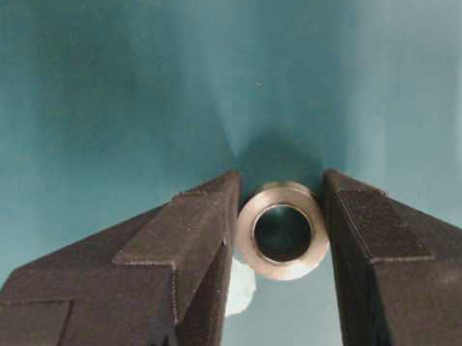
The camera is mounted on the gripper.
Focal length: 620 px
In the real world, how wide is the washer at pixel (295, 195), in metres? Around 0.024 m
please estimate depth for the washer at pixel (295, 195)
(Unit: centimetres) Around 16.0 cm
